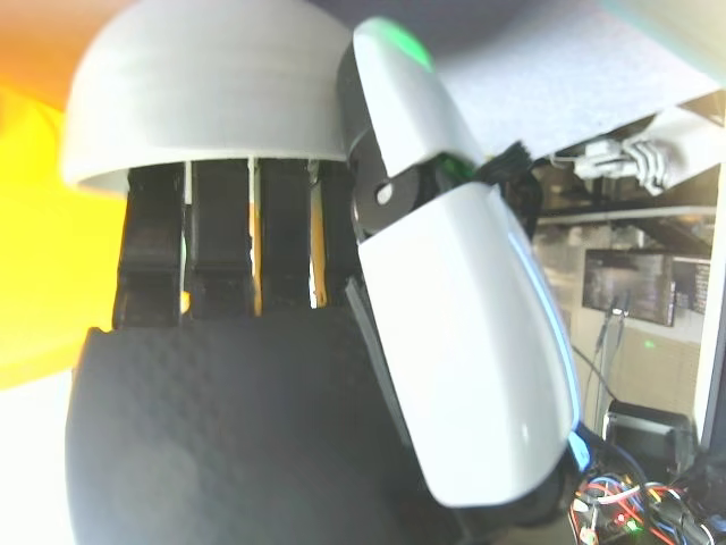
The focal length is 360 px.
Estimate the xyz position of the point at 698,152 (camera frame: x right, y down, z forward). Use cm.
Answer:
(75.0, -31.9, 76.8)

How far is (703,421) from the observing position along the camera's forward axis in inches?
14.39

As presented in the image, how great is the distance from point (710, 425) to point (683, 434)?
0.058 m

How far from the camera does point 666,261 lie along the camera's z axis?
1.589m

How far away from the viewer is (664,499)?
31.8 centimetres

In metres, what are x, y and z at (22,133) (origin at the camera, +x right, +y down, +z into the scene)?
(-0.164, -0.077, 0.162)

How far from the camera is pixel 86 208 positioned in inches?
7.19

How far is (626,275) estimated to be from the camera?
1879 mm

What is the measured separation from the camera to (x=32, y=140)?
0.165 m

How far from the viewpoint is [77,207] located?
0.587 feet

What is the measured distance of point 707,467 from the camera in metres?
0.354

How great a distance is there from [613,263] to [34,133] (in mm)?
2394

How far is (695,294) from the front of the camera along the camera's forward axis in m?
1.423

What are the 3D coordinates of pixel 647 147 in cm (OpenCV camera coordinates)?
(65.1, -34.0, 80.1)

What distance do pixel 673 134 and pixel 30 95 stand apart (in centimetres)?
108.1

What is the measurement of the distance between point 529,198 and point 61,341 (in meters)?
1.809
